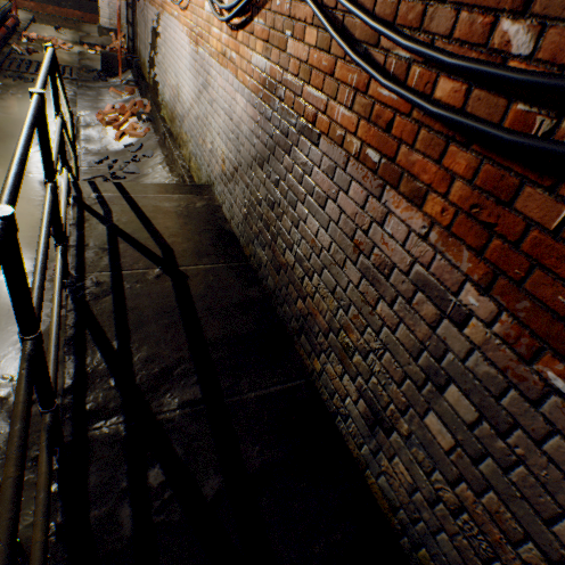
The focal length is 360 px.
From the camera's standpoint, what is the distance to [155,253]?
121 inches

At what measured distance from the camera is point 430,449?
5.03 feet

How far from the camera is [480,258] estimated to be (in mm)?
1200

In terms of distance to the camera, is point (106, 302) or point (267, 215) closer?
point (106, 302)

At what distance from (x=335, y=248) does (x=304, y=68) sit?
1.06 m

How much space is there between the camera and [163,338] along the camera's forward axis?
241 centimetres

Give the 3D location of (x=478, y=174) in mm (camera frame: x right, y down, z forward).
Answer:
(642, -353, 1152)

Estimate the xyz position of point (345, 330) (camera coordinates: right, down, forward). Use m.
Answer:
(0.35, 0.26, 2.00)

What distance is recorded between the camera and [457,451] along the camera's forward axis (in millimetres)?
1405

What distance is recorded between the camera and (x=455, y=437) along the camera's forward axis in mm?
1407

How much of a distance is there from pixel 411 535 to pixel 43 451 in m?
1.61

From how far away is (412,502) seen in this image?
1.66 m

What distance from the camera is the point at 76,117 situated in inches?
298

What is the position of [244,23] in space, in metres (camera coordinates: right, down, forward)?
(-0.30, -2.05, 2.76)

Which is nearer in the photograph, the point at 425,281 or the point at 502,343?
the point at 502,343

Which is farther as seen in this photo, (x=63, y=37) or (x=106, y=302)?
(x=63, y=37)

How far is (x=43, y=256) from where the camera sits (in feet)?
5.57

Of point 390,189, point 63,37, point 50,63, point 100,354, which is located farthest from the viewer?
point 63,37

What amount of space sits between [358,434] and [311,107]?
183cm

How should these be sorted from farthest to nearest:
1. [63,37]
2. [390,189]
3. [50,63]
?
[63,37] > [50,63] > [390,189]

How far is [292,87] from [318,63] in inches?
13.1

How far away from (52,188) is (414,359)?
86.0 inches

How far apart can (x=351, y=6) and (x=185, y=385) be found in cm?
209
